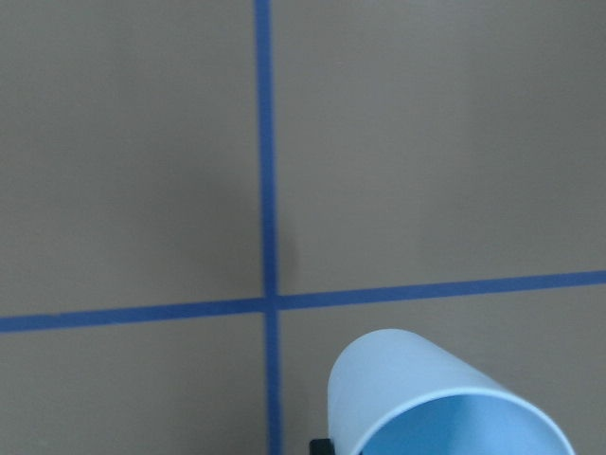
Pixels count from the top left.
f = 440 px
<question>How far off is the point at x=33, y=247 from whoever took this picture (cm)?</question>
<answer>26.6</answer>
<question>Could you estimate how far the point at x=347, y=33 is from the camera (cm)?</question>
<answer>28.0</answer>
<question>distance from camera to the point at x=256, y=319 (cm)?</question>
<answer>28.9</answer>
